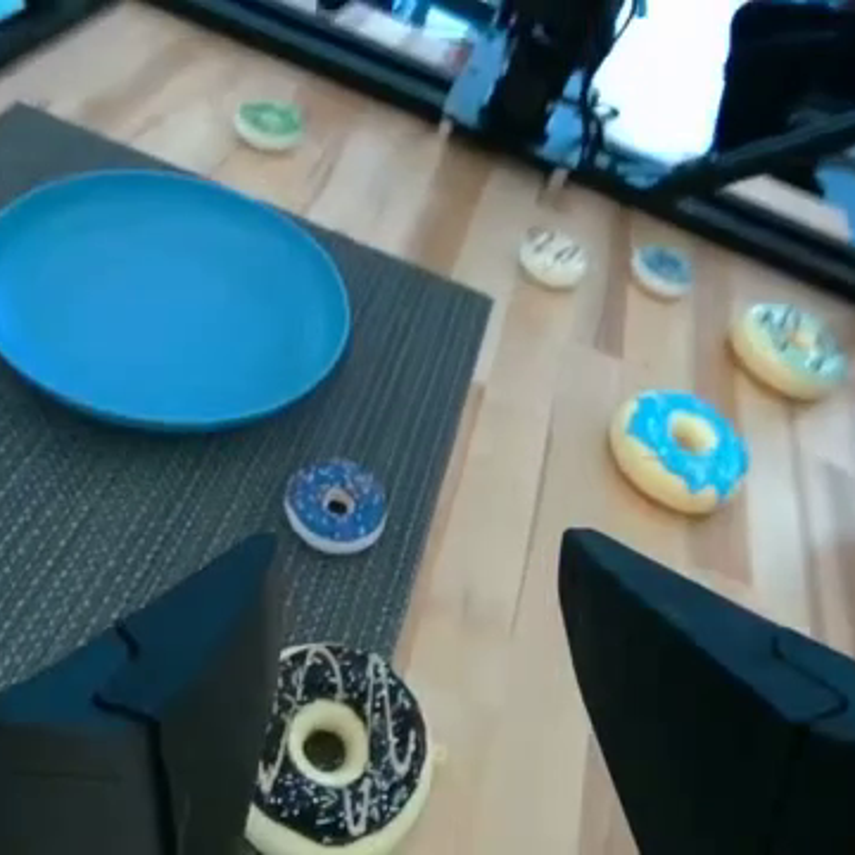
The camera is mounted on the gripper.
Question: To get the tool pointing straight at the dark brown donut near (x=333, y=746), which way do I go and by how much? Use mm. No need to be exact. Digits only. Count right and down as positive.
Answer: (-20, 157)

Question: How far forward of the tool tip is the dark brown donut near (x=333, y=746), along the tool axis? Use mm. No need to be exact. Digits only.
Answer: 139

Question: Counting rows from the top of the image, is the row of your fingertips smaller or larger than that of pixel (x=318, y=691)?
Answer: smaller

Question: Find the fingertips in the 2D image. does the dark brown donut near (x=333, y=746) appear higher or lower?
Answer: lower

